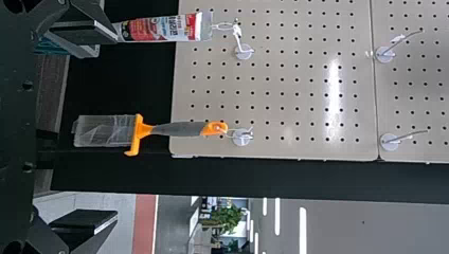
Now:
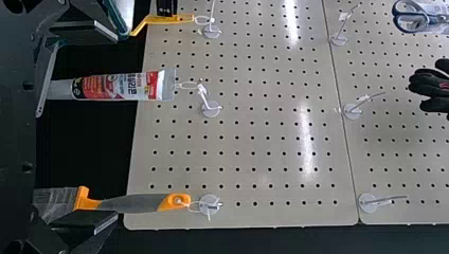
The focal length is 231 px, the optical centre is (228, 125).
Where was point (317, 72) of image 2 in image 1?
[351, 14]
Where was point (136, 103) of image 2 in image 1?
[174, 47]
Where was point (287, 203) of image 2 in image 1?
[311, 139]
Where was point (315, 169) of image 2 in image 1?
[340, 110]
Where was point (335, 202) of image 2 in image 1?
[357, 140]
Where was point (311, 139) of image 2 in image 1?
[339, 81]
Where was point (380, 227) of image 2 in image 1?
[399, 164]
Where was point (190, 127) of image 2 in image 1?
[224, 69]
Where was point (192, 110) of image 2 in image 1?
[225, 53]
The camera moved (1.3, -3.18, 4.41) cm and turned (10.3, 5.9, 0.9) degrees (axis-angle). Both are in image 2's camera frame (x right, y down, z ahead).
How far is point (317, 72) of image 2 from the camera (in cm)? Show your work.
In image 1: (351, 14)
Lens distortion: small
Corrected for the turn = (351, 14) rotated by (-10.3, -5.9, -0.9) degrees = (314, 64)
Disparity in y = 64 - 72 = -8 px, too small to triangulate
Depth by eye ≈ 48.6 cm
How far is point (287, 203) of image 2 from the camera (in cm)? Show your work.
In image 1: (311, 139)
Lens distortion: small
Corrected for the turn = (311, 139) rotated by (-10.3, -5.9, -0.9) degrees = (287, 179)
Disparity in y = 179 - 203 = -24 px
Pixels from centre = 179 - 125 = 54 px
Depth = (focal length × move down - pixels from centre × move ahead) / disparity = (231 × (-3.18) - 54 × 4.41) / (-24) = (-734.58 - 238.14) / (-24) = -972.72 / (-24) = 40.5 cm
